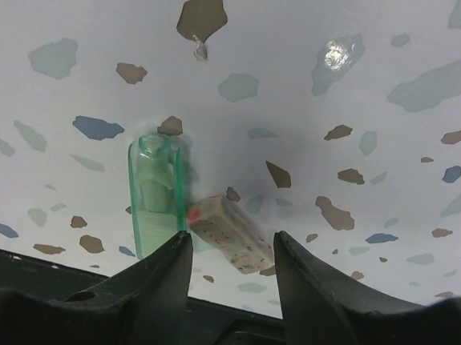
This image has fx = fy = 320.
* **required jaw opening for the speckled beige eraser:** 22mm.
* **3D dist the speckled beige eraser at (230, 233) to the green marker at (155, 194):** 42mm.
